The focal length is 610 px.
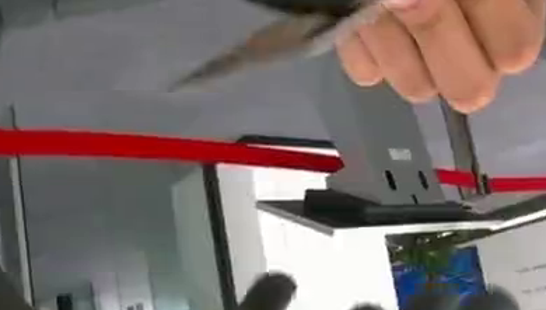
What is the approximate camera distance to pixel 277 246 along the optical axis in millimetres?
3459

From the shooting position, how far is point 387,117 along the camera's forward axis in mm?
1405

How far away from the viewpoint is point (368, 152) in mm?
1334

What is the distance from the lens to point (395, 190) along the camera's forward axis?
1307 mm

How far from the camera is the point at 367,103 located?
1.40 metres

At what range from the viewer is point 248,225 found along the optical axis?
11.604ft

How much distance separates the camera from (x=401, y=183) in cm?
132.4

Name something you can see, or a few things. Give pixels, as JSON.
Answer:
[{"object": "card", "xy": [269, 44]}]
